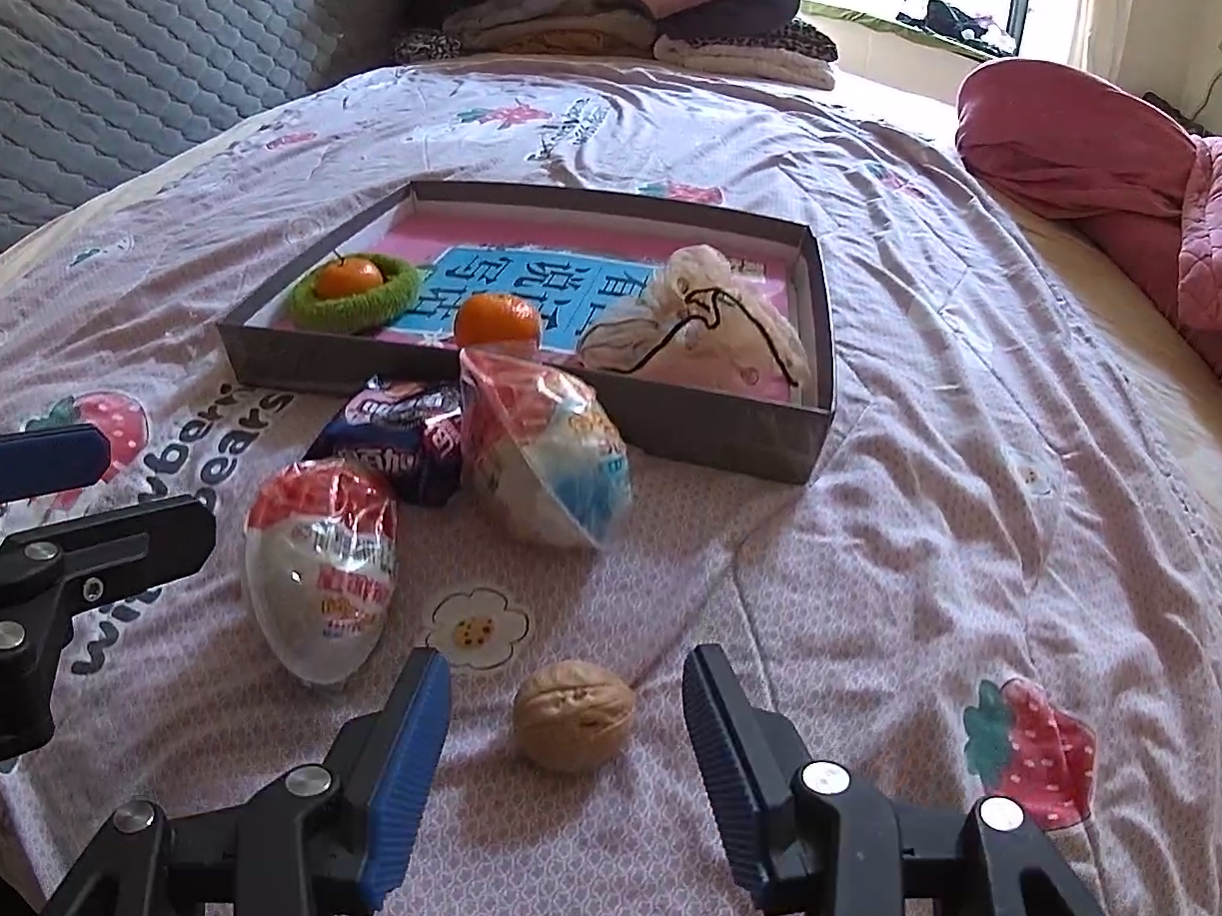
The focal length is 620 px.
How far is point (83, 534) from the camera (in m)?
0.09
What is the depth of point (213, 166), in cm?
56.5
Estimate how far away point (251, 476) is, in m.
0.23
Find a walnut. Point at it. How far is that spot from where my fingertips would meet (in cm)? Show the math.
Where the fingertips would meet: pixel (576, 674), depth ≈ 12.9 cm
Walnut: pixel (575, 709), depth ≈ 15.7 cm
Forward = object depth - fingertip depth = 15.7 - 12.9 = 2.8 cm
Right of the fingertips ≈ 0.0 cm
Down from the fingertips ≈ 1.8 cm
Straight-line distance = √(forward² + right² + down²) = √(2.8² + 0.0² + 1.8²) = 3.3 cm
